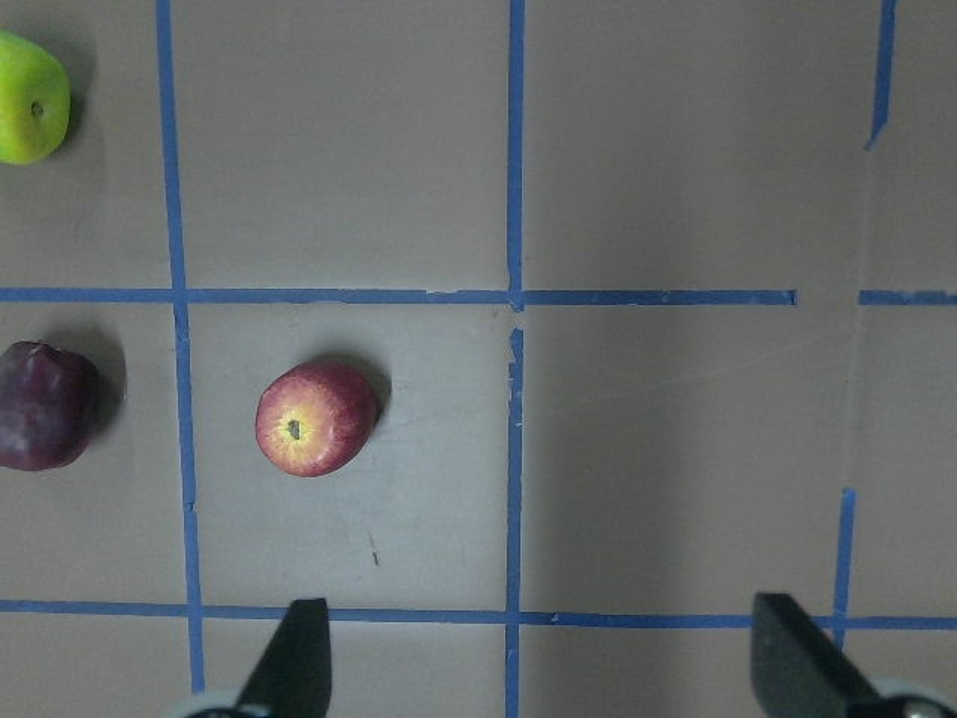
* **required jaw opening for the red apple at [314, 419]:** 8.2 cm.
